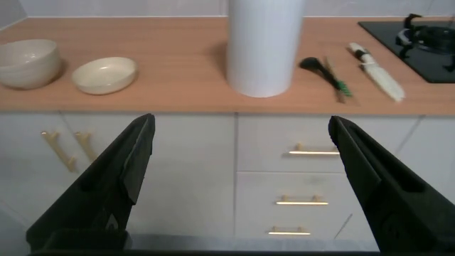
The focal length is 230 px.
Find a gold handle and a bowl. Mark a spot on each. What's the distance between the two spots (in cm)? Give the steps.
Gold handle: pixel (51, 137), depth ≈ 52.7 cm
Bowl: pixel (106, 75), depth ≈ 52.7 cm
Difference across the image ≈ 19.1 cm
Depth difference = 52.7 - 52.7 = 0.0 cm
Distance = √(difference across the image² + depth difference²) = √(19.1² + 0.0²) = 19.1 cm
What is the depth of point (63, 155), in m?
0.566
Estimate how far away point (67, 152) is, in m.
0.573
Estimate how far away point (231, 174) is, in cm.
61.0
